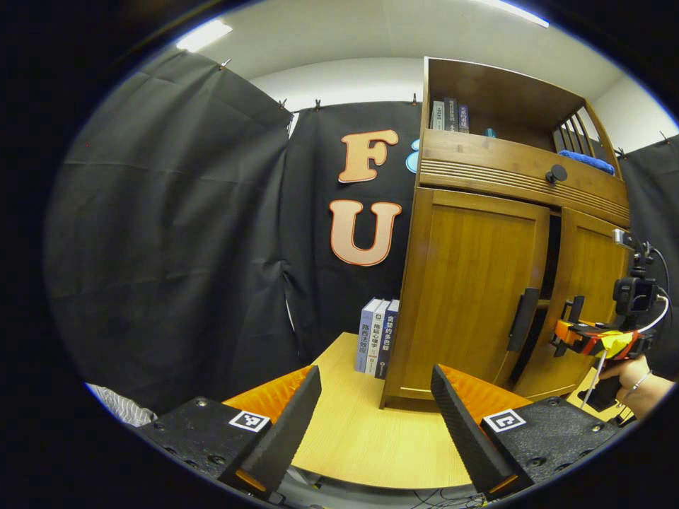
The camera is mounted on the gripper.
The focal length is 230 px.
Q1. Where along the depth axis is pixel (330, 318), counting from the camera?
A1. About 1144mm.

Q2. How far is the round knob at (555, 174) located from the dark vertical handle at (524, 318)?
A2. About 328mm.

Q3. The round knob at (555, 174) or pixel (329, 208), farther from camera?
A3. Pixel (329, 208).

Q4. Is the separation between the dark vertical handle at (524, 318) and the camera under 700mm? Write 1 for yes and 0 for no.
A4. 1

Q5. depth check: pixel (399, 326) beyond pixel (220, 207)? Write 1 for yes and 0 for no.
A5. 0

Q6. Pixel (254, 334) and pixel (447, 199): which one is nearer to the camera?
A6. Pixel (447, 199).

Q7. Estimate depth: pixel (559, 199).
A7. About 282mm.

